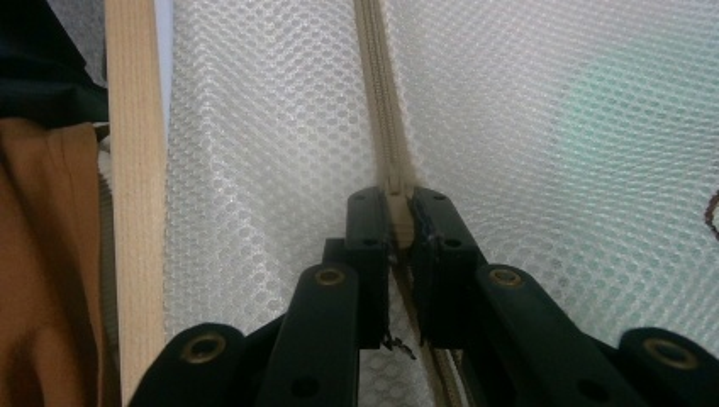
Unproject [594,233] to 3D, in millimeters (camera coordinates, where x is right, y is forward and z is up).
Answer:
(78, 121, -10)

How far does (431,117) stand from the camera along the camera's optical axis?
5.34 inches

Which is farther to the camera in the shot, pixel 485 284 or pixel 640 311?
pixel 640 311

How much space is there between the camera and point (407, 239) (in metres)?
0.093

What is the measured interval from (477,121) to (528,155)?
2.2 cm

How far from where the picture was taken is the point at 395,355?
0.087m

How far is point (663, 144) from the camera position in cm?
12.8

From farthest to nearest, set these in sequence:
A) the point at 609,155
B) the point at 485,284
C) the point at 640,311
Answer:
the point at 609,155 > the point at 640,311 > the point at 485,284

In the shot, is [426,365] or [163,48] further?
[163,48]

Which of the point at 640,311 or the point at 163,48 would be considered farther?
the point at 163,48

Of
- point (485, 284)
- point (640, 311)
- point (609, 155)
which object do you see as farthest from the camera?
point (609, 155)

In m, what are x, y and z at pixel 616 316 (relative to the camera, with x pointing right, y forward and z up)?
(0.074, 0.106, -0.033)

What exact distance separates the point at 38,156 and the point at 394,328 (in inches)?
7.86

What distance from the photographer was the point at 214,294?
0.377 feet

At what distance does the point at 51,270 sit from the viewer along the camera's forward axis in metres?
0.158

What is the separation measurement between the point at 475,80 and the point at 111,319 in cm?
18.8

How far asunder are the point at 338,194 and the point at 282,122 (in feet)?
0.127

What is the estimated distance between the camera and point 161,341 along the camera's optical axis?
0.127m

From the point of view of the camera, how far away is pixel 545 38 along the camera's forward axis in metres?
0.148

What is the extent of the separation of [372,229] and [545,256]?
0.069 meters

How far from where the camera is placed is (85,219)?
6.96 inches

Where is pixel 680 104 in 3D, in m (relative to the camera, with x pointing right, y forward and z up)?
(0.117, 0.134, 0.036)

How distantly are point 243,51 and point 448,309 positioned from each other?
0.386ft
